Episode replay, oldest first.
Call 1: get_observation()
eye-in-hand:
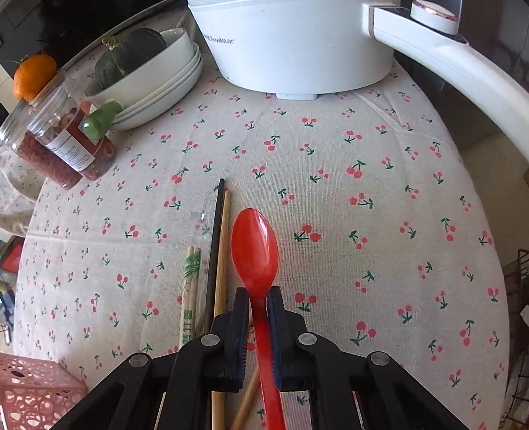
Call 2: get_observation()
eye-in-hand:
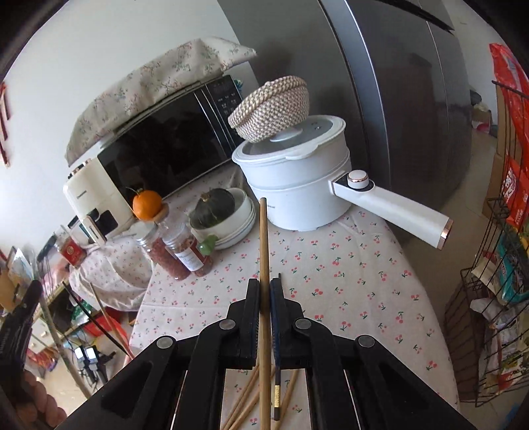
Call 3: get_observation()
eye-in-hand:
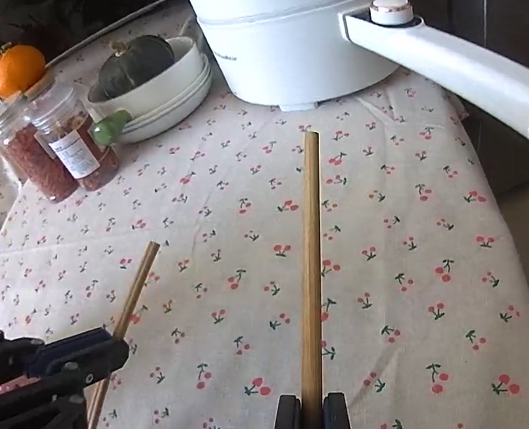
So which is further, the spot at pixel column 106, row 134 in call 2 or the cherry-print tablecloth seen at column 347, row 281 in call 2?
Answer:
The spot at pixel column 106, row 134 in call 2
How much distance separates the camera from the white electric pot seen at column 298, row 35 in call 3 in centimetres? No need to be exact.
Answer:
Around 35 cm
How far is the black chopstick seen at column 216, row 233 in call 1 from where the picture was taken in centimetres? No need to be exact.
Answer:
Around 16 cm
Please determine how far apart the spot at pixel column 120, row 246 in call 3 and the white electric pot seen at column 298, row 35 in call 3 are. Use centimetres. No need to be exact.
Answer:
Around 25 cm
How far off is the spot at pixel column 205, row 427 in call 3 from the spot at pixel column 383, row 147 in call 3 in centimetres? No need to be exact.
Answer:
Around 27 cm
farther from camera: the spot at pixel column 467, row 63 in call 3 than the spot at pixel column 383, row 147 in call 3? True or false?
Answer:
False
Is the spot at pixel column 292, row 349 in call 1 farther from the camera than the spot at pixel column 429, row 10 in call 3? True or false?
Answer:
False
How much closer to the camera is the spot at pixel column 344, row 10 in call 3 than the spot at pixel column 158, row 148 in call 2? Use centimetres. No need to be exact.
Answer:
14 cm
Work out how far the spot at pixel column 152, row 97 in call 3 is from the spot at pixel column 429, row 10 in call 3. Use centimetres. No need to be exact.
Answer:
Around 36 cm
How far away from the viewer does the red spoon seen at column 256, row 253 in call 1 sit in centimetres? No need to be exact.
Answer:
Around 12 cm
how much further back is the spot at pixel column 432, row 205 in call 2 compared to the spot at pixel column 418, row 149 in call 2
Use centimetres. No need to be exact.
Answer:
Around 18 cm
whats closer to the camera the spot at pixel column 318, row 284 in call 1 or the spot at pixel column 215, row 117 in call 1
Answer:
The spot at pixel column 318, row 284 in call 1
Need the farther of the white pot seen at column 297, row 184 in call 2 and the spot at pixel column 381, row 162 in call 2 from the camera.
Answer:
The spot at pixel column 381, row 162 in call 2
